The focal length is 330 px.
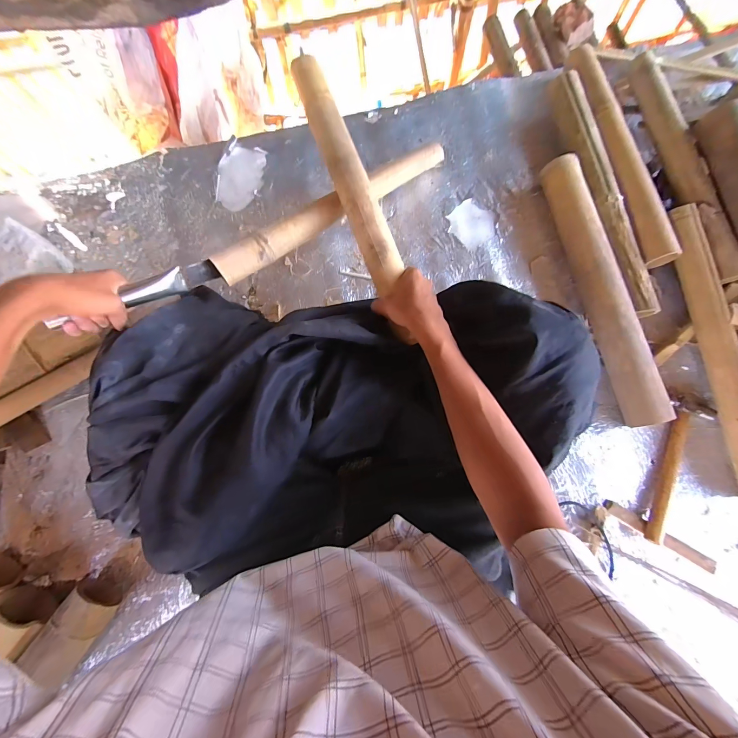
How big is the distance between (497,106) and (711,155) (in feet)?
1.369

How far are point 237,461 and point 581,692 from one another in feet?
1.227

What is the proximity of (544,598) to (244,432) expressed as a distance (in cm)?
35.8

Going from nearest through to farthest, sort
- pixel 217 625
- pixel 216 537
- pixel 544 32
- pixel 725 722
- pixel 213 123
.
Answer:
1. pixel 725 722
2. pixel 217 625
3. pixel 216 537
4. pixel 544 32
5. pixel 213 123

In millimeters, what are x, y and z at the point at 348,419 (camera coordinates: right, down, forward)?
(-29, 72, 462)

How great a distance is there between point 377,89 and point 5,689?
1.717 metres

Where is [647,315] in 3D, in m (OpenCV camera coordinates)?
(0.511, -0.099, 0.599)

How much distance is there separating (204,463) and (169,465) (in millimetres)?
46

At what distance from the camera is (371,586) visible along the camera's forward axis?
0.324 m

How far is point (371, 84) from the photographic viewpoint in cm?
126.9

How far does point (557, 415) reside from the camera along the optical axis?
0.409 metres

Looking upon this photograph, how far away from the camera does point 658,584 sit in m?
0.524

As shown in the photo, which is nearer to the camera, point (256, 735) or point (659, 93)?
point (256, 735)

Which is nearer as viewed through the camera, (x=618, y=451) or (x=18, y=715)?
(x=18, y=715)

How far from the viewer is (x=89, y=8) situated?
78.8 centimetres

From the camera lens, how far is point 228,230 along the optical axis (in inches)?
27.58

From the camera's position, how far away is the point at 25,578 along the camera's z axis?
1.742ft

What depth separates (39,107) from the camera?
1248 millimetres

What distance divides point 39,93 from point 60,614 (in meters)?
1.714

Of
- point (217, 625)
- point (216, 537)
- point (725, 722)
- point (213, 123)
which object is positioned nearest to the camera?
point (725, 722)

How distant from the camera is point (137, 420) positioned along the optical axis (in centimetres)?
41.6

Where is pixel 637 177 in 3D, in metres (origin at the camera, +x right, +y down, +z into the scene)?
(0.497, -0.356, 0.605)

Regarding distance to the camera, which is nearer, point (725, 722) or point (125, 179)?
point (725, 722)
